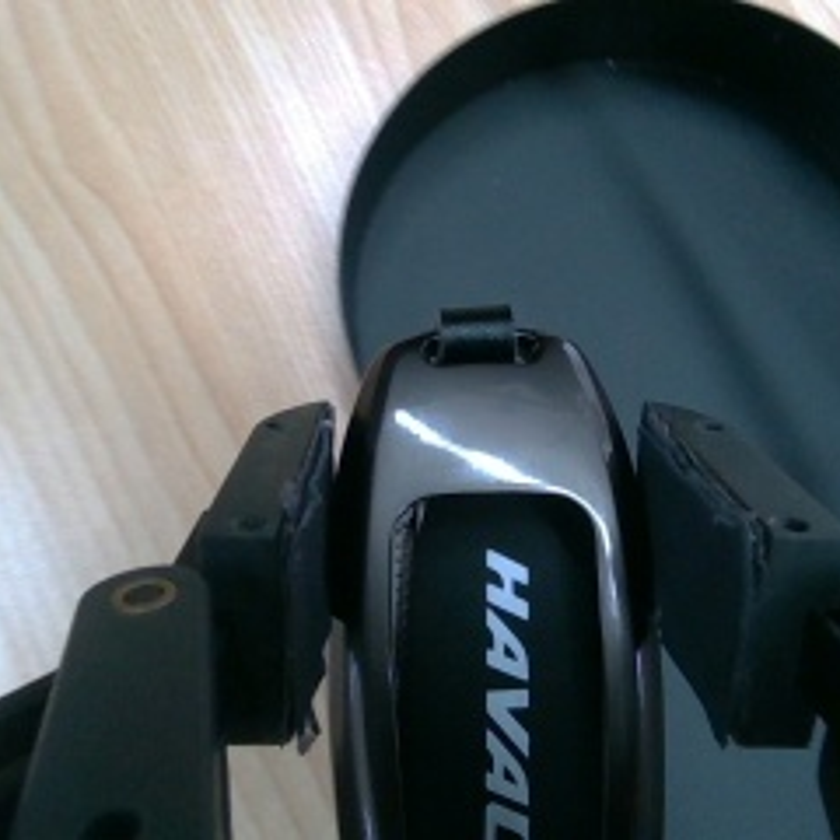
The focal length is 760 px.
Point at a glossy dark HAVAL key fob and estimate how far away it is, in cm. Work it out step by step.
Position in the image: (498, 645)
Endpoints: (334, 574), (645, 574)
Span in the image = 645 - 334 = 311 px
True span ≈ 3.6 cm
Distance = focal length · true span / span in the image = 760 · 3.6 / 311 = 8.8 cm
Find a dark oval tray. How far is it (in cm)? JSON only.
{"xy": [652, 176], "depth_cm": 21.7}
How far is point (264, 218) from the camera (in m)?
0.215
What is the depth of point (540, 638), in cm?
8.3
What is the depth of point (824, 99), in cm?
20.8
